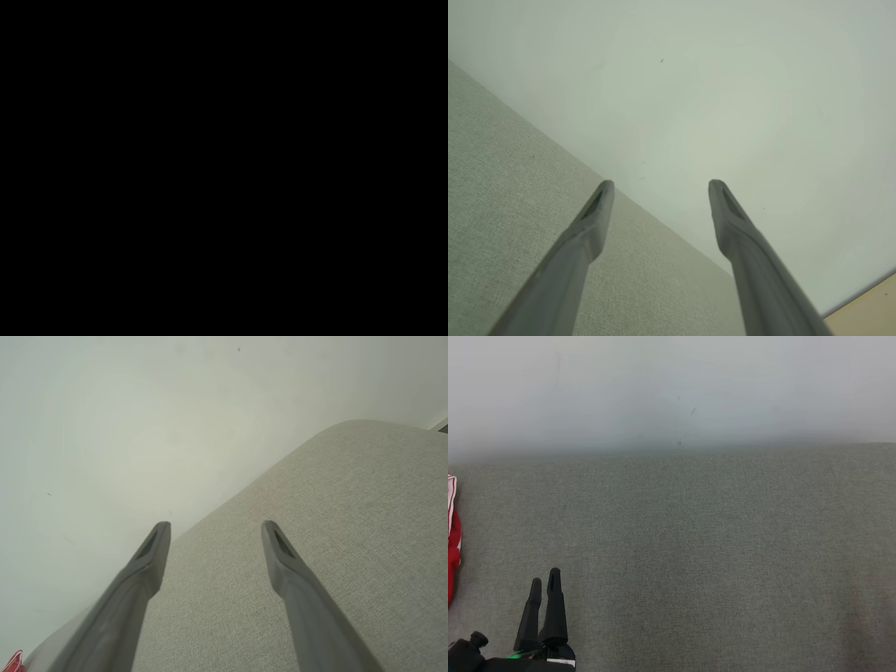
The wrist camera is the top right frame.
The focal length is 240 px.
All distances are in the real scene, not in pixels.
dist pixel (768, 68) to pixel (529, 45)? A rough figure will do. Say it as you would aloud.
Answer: five hundred forty-two millimetres
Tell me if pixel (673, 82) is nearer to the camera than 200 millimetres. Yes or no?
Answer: no
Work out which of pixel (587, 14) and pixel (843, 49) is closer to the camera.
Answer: pixel (587, 14)
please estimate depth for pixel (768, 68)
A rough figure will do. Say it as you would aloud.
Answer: five hundred ninety-five millimetres
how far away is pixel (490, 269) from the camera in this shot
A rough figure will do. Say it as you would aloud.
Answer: one hundred sixty-four millimetres
